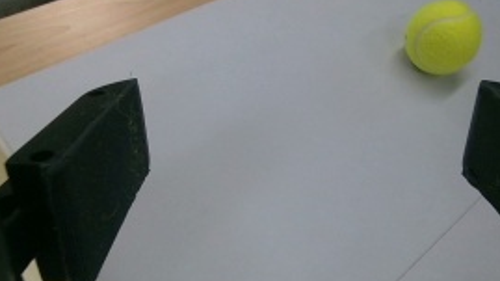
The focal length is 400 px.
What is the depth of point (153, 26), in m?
0.376
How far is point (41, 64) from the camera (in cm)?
36.1
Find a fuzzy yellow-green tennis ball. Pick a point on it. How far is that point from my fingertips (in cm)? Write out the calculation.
Where the fingertips would meet: at (298, 120), depth ≈ 10.8 cm
Fuzzy yellow-green tennis ball: at (443, 28), depth ≈ 34.4 cm
Forward = object depth − fingertip depth = 34.4 − 10.8 = 23.6 cm
Right of the fingertips ≈ 13.4 cm
Down from the fingertips ≈ -8.9 cm
Total distance = √(forward² + right² + down²) = √(23.6² + 13.4² + (-8.9)²) = 28.6 cm
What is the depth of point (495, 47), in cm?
42.8
